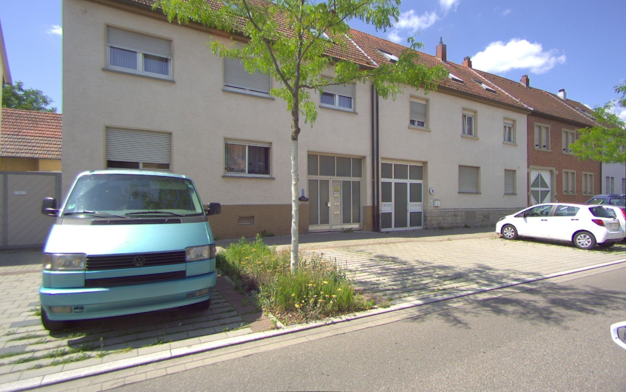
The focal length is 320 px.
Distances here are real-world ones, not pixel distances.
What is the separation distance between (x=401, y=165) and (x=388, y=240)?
5788 millimetres

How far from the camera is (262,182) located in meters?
11.8

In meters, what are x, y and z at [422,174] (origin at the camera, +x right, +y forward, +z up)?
(5.52, 16.49, 1.16)

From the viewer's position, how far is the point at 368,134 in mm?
14392

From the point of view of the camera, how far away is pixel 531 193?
22.3 meters

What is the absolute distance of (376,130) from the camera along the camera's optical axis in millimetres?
14674

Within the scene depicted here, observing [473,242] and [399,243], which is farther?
[473,242]

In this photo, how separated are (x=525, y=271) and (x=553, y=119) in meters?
21.8

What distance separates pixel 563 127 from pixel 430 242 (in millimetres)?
20895

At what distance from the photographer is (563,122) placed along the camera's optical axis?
24088 mm

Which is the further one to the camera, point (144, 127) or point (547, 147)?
point (547, 147)

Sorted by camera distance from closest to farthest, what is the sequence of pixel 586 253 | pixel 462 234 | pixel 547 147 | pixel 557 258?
1. pixel 557 258
2. pixel 586 253
3. pixel 462 234
4. pixel 547 147

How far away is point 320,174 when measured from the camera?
13.4 metres

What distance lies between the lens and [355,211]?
14.4 metres

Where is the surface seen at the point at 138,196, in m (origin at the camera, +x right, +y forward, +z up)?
(-3.76, 6.82, 0.04)

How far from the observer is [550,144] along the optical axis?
2314 cm

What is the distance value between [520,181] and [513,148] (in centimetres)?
217

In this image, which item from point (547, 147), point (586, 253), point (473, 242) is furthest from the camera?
point (547, 147)

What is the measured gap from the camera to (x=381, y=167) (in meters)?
15.3

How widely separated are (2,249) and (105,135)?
383 cm

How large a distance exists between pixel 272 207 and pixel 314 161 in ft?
8.96

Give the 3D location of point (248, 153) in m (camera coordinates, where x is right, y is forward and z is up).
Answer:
(-2.51, 12.07, 1.63)

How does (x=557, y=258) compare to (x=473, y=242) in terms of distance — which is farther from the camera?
(x=473, y=242)
